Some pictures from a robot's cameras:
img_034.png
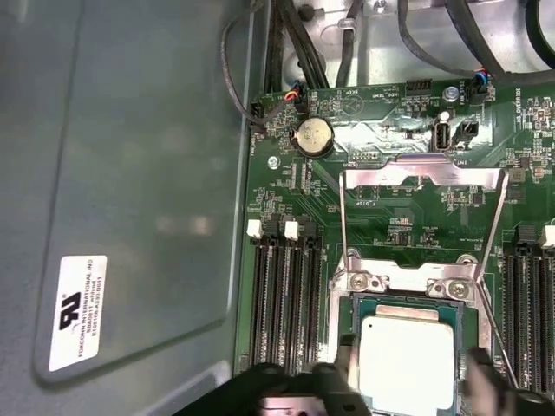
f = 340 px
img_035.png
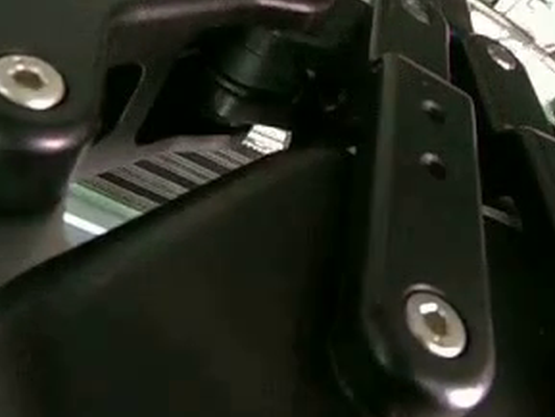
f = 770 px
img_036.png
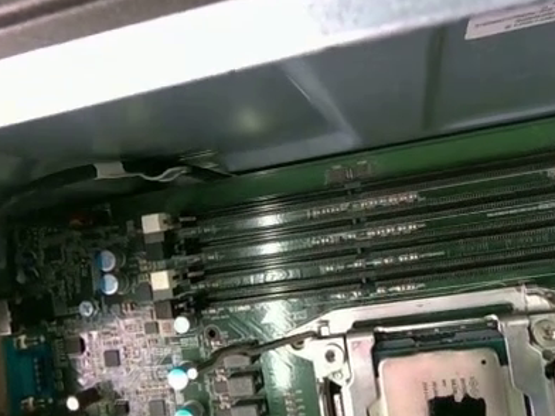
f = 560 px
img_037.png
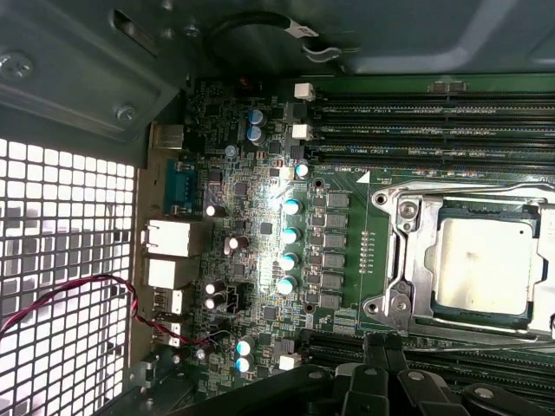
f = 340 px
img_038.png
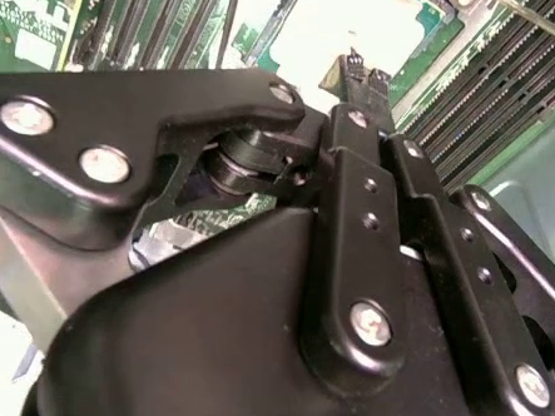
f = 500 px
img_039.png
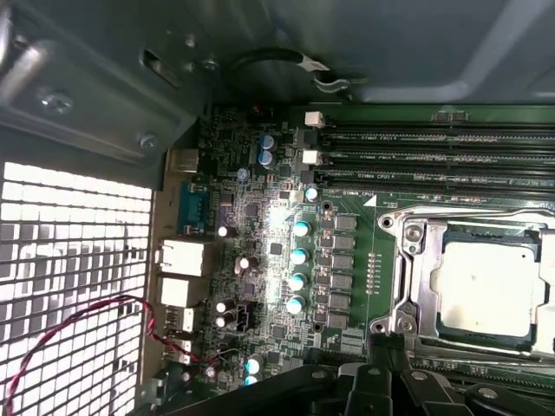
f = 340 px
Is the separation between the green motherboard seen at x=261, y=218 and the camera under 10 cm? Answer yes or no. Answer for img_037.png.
No
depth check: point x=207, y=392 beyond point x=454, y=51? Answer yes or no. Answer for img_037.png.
Yes
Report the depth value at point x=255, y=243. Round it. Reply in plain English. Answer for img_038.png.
Relative to the camera, point x=255, y=243 sits at a depth of 8 cm.
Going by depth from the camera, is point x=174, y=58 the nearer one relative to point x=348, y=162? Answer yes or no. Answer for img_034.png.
Yes
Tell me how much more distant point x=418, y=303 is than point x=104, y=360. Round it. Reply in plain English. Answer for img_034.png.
Point x=418, y=303 is farther from the camera than point x=104, y=360 by 6 cm.
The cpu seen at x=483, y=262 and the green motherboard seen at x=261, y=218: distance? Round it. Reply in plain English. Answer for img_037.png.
Measured in 3D, the distance from the cpu seen at x=483, y=262 to the green motherboard seen at x=261, y=218 is 11 cm.
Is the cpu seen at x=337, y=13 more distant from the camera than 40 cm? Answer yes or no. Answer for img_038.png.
No
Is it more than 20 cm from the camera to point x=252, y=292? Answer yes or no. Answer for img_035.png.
No
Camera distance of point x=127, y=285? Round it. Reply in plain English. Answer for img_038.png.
Measured from the camera, point x=127, y=285 is 7 cm away.
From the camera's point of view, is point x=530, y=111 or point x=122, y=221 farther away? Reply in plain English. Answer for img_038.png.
Comparing how far point x=122, y=221 and point x=530, y=111 are from the camera, the farther is point x=530, y=111.
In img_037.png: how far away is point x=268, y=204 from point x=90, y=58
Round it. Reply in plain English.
The real-world distance between point x=90, y=58 and point x=268, y=204 is approximately 11 cm.
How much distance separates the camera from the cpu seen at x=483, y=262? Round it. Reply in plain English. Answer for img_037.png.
The depth of the cpu seen at x=483, y=262 is 15 cm.
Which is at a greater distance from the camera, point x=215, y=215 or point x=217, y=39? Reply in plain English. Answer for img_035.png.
Ranking point x=215, y=215 and point x=217, y=39 by depth, the farther comes out as point x=217, y=39.
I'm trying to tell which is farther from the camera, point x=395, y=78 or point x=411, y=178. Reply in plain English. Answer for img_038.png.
Checking point x=395, y=78 against point x=411, y=178, the farther from the camera turns out to be point x=395, y=78.
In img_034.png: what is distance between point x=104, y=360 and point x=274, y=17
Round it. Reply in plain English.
In the real scene, point x=104, y=360 and point x=274, y=17 are separated by 20 cm, point to point.
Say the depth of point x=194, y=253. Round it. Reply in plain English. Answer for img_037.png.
Relative to the camera, point x=194, y=253 sits at a depth of 17 cm.
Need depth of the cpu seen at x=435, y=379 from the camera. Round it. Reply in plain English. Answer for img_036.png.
The depth at the cpu seen at x=435, y=379 is 18 cm.
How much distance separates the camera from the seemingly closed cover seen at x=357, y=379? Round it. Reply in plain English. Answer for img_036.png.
The distance from the camera to the seemingly closed cover seen at x=357, y=379 is 19 cm.
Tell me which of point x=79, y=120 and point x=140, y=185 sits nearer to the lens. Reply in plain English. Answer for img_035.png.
Measured from the camera, the closer of point x=79, y=120 and point x=140, y=185 is point x=79, y=120.
